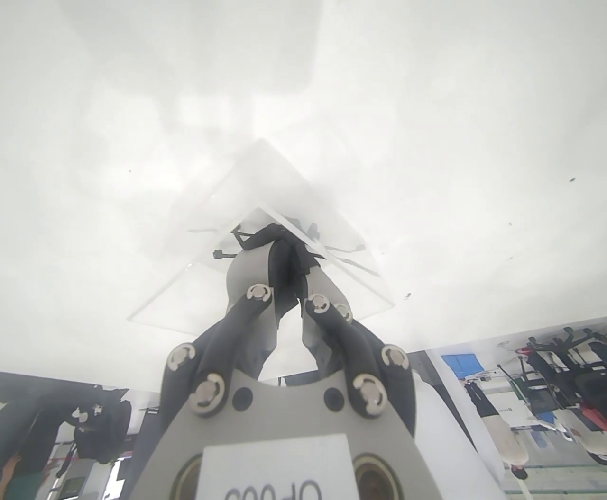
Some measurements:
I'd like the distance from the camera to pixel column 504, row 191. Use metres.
0.114
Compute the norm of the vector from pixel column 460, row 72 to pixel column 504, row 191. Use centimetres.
7.5
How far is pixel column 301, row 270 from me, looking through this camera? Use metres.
0.111
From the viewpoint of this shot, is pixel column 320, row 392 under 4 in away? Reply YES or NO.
YES
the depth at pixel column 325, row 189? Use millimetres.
105
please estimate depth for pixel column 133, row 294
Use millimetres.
163
